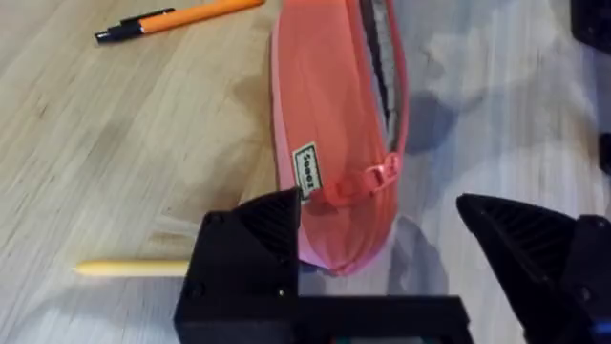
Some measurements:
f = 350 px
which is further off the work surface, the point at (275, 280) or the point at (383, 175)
the point at (275, 280)

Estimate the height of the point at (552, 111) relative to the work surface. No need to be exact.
0 millimetres

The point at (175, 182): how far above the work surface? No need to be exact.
0 millimetres

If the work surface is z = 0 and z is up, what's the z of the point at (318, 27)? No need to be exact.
76 millimetres

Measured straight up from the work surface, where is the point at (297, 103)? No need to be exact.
47 millimetres

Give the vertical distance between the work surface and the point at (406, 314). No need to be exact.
173 millimetres

